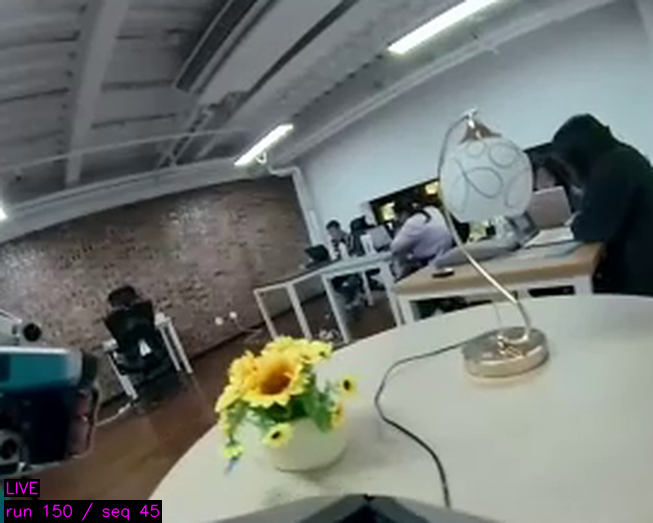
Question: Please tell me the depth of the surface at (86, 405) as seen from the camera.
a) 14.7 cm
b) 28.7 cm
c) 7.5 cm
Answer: b)

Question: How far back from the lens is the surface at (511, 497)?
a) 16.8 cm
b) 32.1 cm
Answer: b)

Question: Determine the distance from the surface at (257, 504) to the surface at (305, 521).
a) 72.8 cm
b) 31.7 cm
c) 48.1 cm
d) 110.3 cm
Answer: c)

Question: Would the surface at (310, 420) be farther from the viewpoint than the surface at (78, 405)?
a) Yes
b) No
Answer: a)

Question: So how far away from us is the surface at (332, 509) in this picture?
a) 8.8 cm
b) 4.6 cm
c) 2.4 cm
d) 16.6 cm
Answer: a)

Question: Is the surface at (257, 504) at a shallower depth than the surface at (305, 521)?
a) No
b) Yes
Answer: a)

